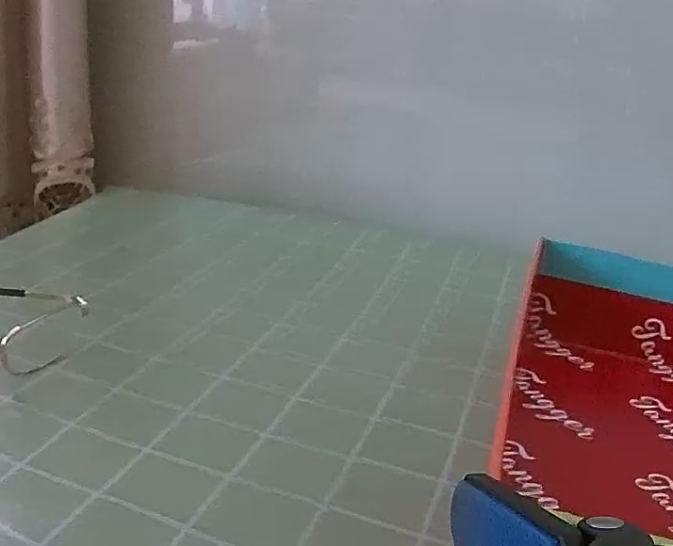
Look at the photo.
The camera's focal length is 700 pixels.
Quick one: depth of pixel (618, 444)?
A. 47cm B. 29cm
B.
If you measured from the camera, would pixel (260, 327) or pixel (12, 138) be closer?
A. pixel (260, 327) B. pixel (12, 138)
A.
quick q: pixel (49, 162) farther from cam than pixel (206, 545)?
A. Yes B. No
A.
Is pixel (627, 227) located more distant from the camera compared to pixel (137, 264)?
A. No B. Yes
B.
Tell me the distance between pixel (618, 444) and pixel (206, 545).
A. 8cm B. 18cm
B.
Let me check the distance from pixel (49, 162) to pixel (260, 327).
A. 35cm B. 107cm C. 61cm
A.
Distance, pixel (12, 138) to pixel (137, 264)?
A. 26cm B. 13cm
A.
